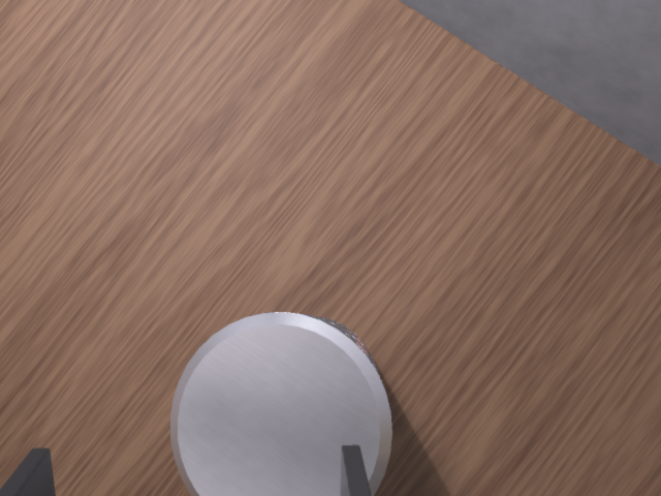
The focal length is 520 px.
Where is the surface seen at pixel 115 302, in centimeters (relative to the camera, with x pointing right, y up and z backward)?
(-12.3, -3.1, -28.6)

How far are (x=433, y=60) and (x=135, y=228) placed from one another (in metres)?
0.194

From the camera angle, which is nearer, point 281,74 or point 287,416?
point 287,416

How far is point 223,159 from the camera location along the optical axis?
0.295m

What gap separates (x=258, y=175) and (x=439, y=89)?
11.1 cm

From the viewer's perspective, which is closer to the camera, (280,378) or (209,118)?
(280,378)

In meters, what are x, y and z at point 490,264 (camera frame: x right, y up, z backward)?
(0.083, -0.008, -0.279)

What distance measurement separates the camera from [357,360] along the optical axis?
6.64 inches

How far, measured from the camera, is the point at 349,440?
0.164m

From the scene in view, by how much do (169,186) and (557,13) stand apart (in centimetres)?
61.0

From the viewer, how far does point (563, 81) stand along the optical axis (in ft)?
2.613

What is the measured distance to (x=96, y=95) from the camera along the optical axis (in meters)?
0.305

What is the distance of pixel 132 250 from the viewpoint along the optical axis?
0.952 ft

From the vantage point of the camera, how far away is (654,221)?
27.7 cm

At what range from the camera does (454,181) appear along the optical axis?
0.286m
